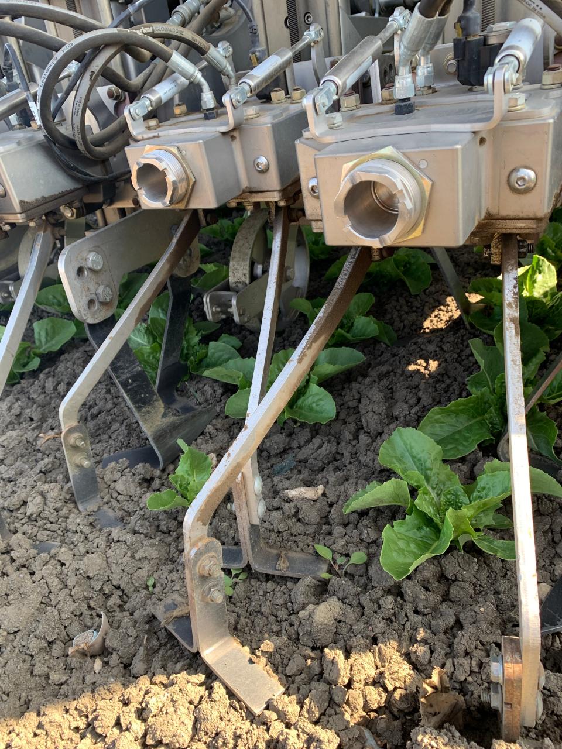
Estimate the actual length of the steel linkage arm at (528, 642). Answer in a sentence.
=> Tip to tip, the steel linkage arm at (528, 642) measures about 38.8 cm.
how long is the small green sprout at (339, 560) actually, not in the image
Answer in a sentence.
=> Measured along its longest side, the small green sprout at (339, 560) is about 4.8 cm.
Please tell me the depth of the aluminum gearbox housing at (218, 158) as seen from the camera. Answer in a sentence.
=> The depth at the aluminum gearbox housing at (218, 158) is 97.4 cm.
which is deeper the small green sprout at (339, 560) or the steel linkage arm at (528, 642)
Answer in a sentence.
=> Of the pair the small green sprout at (339, 560) and the steel linkage arm at (528, 642), the one farther out is the small green sprout.
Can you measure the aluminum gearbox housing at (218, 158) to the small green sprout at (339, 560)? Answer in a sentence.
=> The distance separating the aluminum gearbox housing at (218, 158) and the small green sprout at (339, 560) is roughly 40.4 cm.
